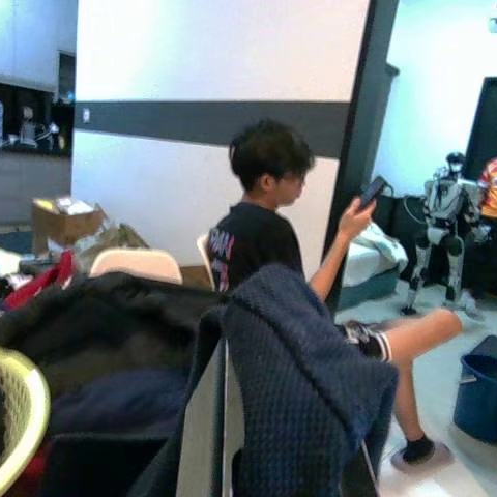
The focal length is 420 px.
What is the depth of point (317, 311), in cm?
8.8
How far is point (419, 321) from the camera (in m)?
1.318
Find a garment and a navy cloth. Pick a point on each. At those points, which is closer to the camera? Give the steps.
Garment: pixel (252, 238), depth ≈ 114.3 cm
Navy cloth: pixel (316, 398), depth ≈ 6.8 cm
Depths: 6.8 < 114.3
Answer: navy cloth
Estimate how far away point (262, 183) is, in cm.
122.9
